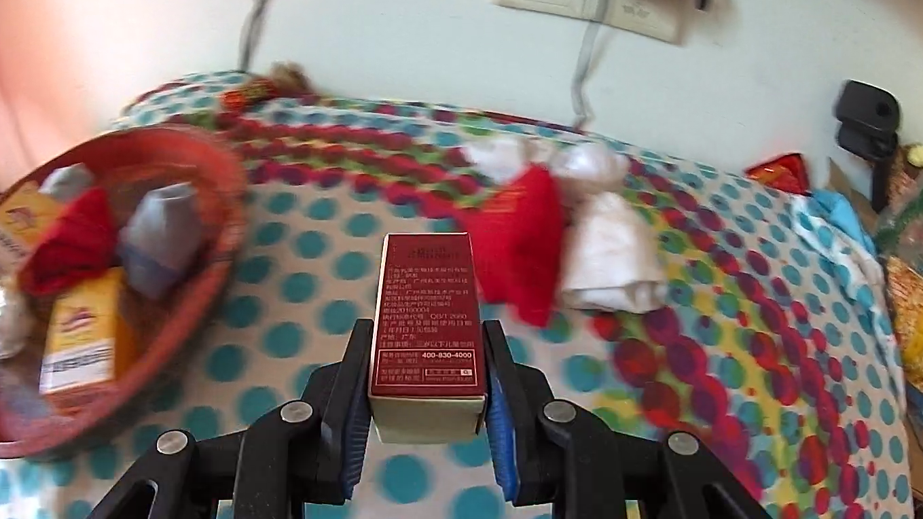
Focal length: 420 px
### Which half of the picture (left or right) would you mask so that the white sock at column 613, row 261 stays visible?
Left

### Cutting the print down the middle and keeping only the right piece, would you still have most of the white sock at column 613, row 261?
Yes

